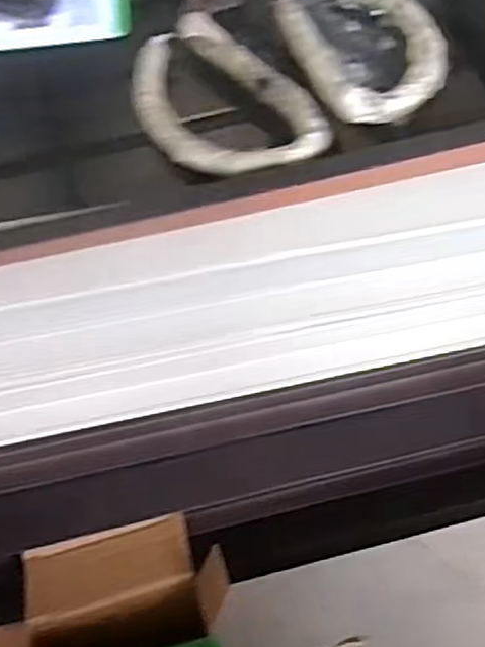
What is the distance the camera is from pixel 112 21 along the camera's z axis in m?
0.32

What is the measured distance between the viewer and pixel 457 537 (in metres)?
0.75

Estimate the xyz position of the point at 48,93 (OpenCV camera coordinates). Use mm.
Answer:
(-84, -100, 353)

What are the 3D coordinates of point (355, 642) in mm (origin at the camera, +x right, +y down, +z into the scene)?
(114, 320, 700)

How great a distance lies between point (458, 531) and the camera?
2.457 feet

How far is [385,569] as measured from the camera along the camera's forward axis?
74.3cm

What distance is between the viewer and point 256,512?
445mm

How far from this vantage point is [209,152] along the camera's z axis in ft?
0.84

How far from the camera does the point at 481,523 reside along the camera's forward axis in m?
0.75

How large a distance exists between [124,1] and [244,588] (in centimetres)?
58.4

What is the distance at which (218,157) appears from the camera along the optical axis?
10.12 inches

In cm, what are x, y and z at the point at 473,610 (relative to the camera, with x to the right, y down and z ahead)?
(23.6, 29.4, 70.5)

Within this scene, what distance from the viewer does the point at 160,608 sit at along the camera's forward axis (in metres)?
0.39

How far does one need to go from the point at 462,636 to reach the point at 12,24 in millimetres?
648
